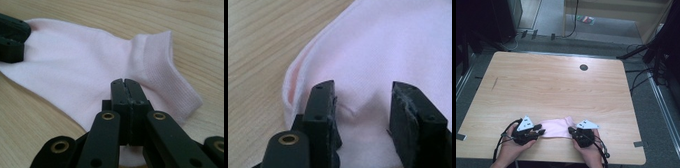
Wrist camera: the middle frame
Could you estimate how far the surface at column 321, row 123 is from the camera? The camera is 7.1 cm from the surface at column 321, row 123.
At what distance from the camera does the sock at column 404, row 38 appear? 13.5 cm from the camera.
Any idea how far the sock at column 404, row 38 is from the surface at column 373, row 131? Around 6.2 cm.
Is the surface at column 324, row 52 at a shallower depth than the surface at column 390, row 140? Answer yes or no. No.
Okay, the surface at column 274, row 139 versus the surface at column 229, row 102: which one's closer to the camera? That's the surface at column 274, row 139.
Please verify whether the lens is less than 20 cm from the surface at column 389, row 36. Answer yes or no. Yes.
